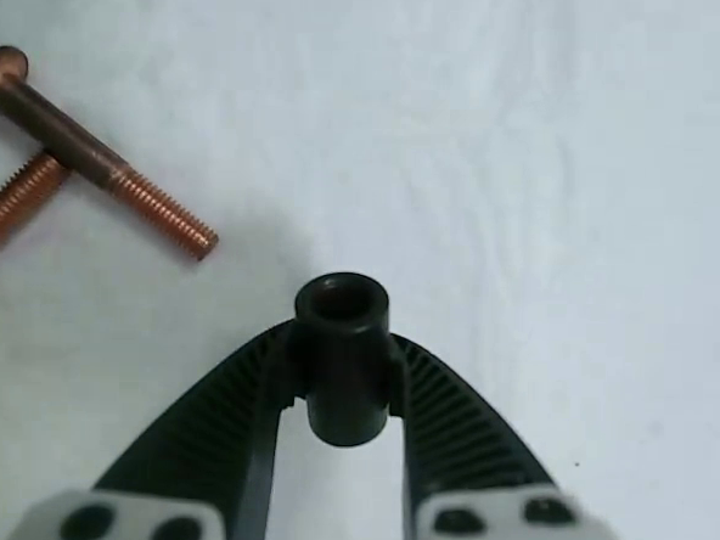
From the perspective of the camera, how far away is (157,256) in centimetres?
14.9

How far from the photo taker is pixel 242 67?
0.492 feet

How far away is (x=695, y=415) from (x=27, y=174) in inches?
7.65

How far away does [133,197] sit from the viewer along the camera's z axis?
141 millimetres

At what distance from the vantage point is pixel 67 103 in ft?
0.483

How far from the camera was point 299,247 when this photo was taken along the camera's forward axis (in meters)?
0.152

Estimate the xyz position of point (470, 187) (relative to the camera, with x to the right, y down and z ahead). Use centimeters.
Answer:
(3.1, -2.3, 15.4)

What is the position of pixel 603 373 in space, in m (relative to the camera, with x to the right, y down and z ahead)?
(0.070, 0.030, 0.157)

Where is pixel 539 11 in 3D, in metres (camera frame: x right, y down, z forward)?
(0.051, -0.073, 0.154)

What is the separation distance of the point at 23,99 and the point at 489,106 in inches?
4.76

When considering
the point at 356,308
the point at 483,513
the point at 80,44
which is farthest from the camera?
the point at 80,44

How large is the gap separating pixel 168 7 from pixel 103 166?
47mm

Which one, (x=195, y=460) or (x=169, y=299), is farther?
(x=169, y=299)

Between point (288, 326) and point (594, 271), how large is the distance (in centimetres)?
8.9

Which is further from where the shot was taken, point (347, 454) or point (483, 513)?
point (347, 454)

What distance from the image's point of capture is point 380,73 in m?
0.152

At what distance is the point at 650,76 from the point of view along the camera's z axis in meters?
0.156

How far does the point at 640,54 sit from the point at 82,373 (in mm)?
179

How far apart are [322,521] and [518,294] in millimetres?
83

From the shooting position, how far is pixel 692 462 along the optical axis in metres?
0.159

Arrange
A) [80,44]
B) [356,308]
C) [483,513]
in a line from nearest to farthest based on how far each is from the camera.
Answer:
[483,513]
[356,308]
[80,44]

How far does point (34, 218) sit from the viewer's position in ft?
0.482
